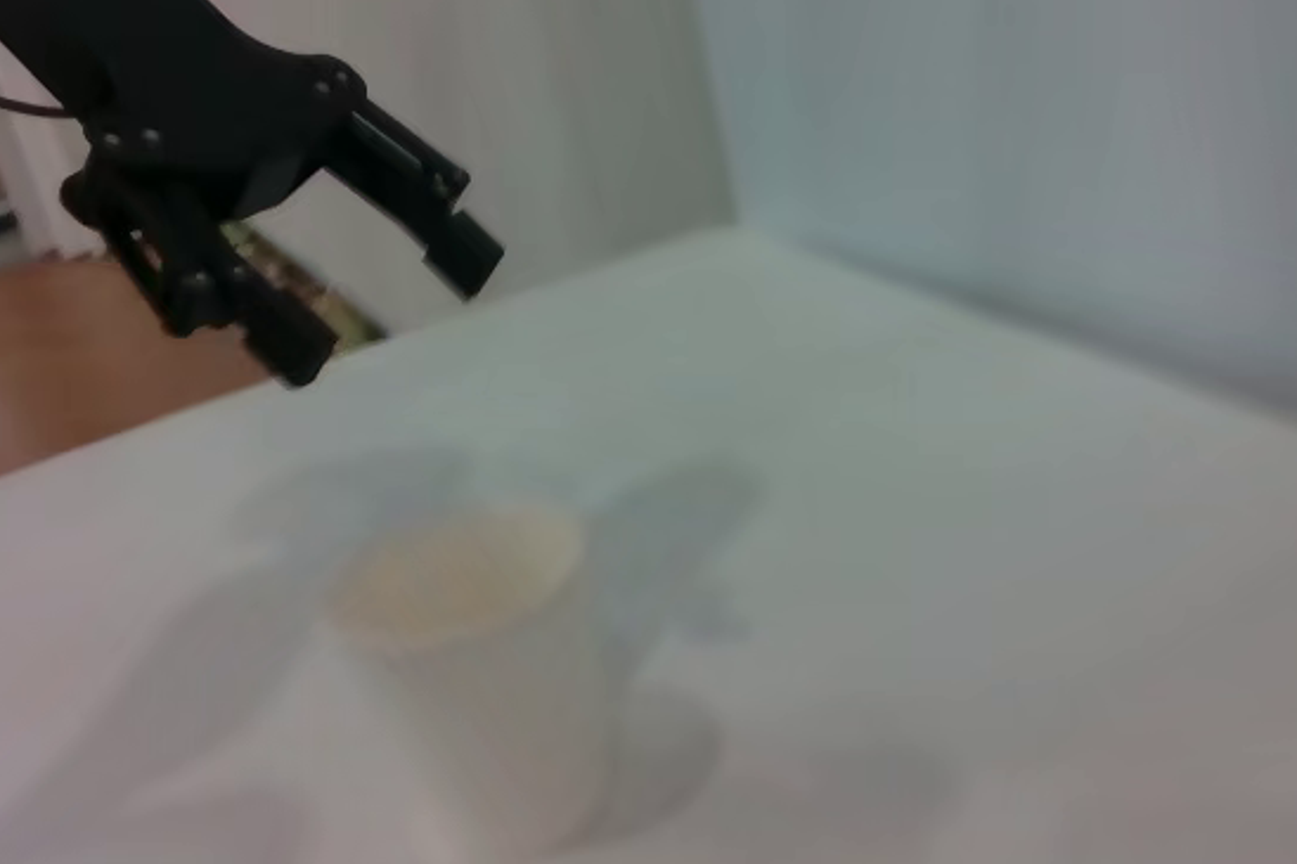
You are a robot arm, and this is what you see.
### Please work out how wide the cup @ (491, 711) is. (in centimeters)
5.6 cm

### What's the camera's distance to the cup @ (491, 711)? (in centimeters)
36.0 cm

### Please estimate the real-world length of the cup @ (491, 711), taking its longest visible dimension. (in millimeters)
92 mm

